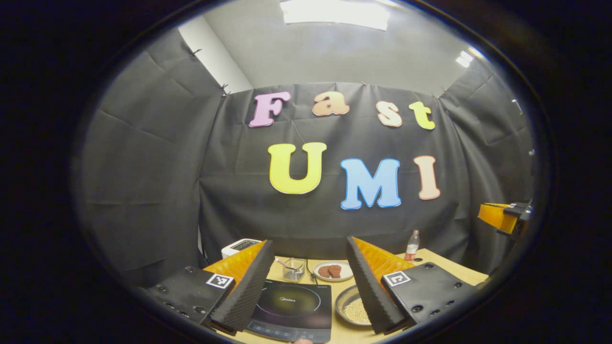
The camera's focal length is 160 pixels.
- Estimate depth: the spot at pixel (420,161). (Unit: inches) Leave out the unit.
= 33.4
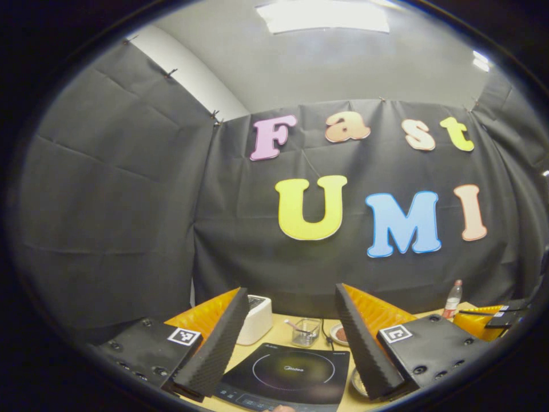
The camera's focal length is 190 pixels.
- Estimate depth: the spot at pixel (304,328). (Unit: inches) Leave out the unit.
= 21.5
